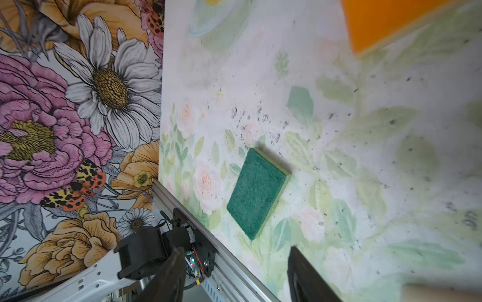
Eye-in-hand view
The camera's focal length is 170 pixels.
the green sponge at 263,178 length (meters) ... 0.12
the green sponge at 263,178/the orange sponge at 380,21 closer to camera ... orange sponge
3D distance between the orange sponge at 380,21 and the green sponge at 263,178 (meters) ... 0.18
